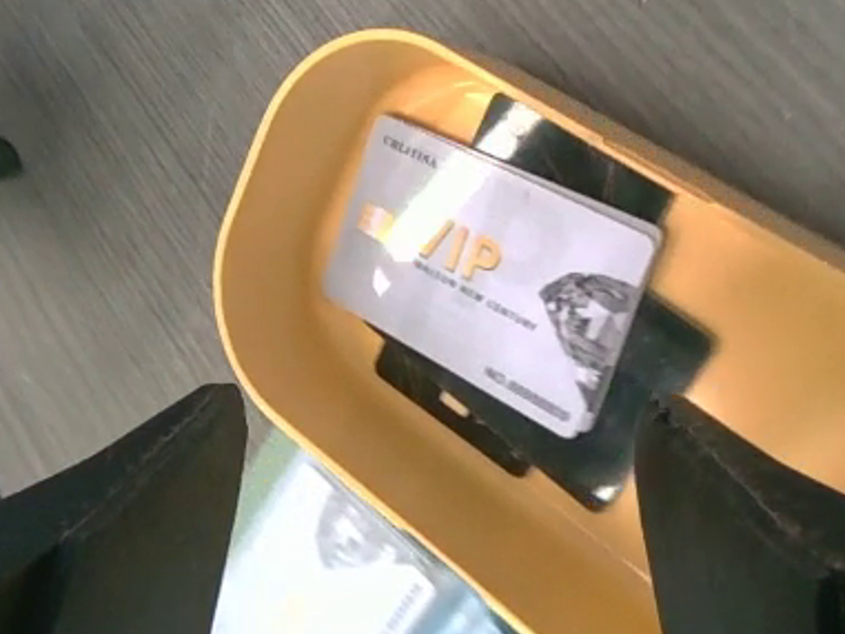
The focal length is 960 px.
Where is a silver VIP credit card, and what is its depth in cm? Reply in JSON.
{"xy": [486, 267], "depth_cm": 24.2}
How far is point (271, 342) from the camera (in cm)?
25.9
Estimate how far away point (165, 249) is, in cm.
31.5
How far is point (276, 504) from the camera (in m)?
0.283
